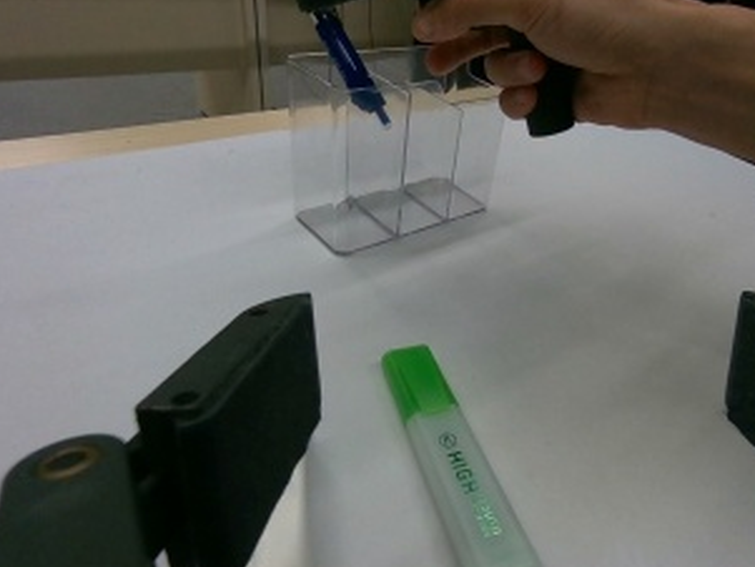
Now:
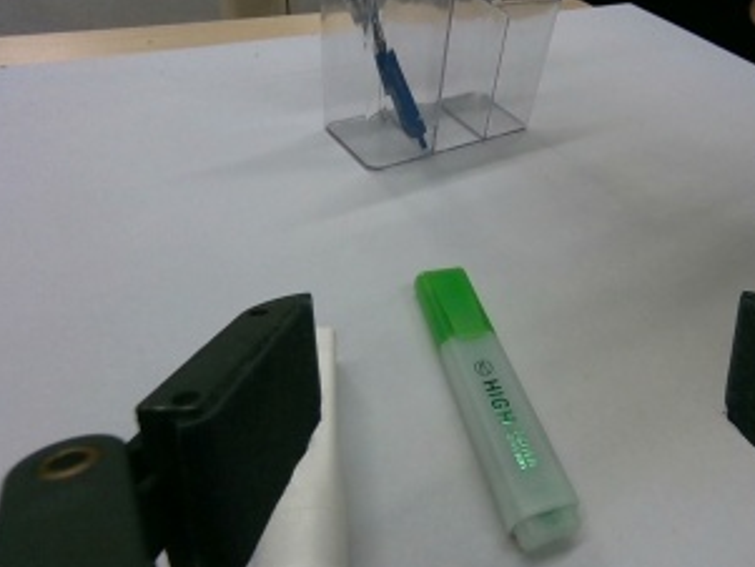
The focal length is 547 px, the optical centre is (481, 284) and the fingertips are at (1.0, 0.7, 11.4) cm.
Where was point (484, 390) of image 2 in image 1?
[449, 463]
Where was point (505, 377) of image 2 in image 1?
[468, 449]
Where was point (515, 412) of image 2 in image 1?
[479, 482]
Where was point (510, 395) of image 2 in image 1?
[474, 465]
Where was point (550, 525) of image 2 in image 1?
out of view
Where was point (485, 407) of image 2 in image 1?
[450, 479]
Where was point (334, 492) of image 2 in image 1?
out of view
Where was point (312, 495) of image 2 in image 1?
out of view
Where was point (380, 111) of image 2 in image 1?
[346, 199]
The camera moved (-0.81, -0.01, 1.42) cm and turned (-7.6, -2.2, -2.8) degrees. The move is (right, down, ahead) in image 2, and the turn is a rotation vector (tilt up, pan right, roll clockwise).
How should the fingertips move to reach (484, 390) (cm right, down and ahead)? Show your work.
Match in image 1: (449, 463)
Lens distortion: small
With the camera's turn undone = (449, 463) rotated by (7.6, 2.2, 2.8) degrees = (464, 384)
Shift in x = 464 - 484 = -20 px
Pixels from centre = 464 - 481 = -17 px
Depth = (focal length * move right - pixels from centre * move ahead) / shift = (547 * (-0.81) - (-17) * 1.42) / (-20) = (-443.07 - (-24.14)) / (-20) = -418.93 / (-20) = 20.9 cm
Right of the camera = (x - centre x) * depth / focal length = (484 - 481) * 20.9 / 547 = 0.1 cm
Down from the camera = (y - centre y) * depth / focal length = (390 - 284) * 20.9 / 547 = 4.1 cm
From the fingertips = (right, down, depth) - fingertips = (0.1, 4.1, 20.9) - (1.0, 0.7, 11.4) = (-0.9, 3.4, 9.5) cm
Between the fingers? no
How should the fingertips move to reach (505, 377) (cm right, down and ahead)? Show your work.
Match in image 1: (468, 449)
Lens distortion: small
With the camera's turn undone = (468, 449) rotated by (7.6, 2.2, 2.8) degrees = (483, 372)
Shift in x = 483 - 505 = -22 px
Pixels from centre = 483 - 481 = 2 px
Depth = (focal length * move right - pixels from centre * move ahead) / shift = (547 * (-0.81) - 2 * 1.42) / (-22) = (-443.07 - 2.84) / (-22) = -445.91 / (-22) = 20.3 cm
Right of the camera = (x - centre x) * depth / focal length = (505 - 481) * 20.3 / 547 = 0.9 cm
Down from the camera = (y - centre y) * depth / focal length = (377 - 284) * 20.3 / 547 = 3.5 cm
From the fingertips = (right, down, depth) - fingertips = (0.9, 3.5, 20.3) - (1.0, 0.7, 11.4) = (-0.1, 2.8, 8.9) cm
Between the fingers? no
